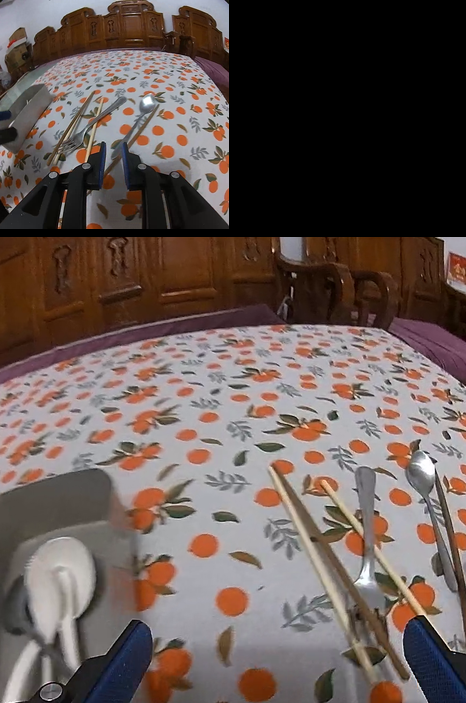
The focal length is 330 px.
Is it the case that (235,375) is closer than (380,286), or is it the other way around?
(235,375)

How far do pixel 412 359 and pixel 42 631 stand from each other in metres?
0.657

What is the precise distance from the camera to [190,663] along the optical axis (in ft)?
0.555

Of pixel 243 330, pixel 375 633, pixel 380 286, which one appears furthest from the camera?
pixel 380 286

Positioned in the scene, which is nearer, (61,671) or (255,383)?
(61,671)

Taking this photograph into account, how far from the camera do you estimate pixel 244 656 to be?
17.1 centimetres

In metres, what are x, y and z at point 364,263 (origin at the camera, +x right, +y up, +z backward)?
(0.503, 0.916, -1.135)

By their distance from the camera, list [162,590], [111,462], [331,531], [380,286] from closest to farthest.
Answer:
[162,590] < [331,531] < [111,462] < [380,286]

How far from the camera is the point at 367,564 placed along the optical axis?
0.688 ft

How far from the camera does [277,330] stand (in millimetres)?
614

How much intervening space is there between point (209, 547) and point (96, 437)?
207 mm

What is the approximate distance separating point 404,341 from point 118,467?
0.903 meters

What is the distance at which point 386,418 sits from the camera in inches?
14.15

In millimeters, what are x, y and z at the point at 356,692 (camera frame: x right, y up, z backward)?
(68, -125, -147)

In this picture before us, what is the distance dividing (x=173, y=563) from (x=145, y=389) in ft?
0.924

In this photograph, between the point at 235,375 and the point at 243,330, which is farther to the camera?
the point at 243,330

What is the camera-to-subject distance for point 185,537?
0.241m

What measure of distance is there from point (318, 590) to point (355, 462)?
14.3cm

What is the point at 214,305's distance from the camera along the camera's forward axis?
1.145 metres

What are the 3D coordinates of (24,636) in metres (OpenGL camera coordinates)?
(-0.153, -0.106, -0.178)

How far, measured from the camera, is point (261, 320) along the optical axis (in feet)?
3.367

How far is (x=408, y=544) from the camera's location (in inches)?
8.82

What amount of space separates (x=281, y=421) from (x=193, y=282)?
1012 millimetres
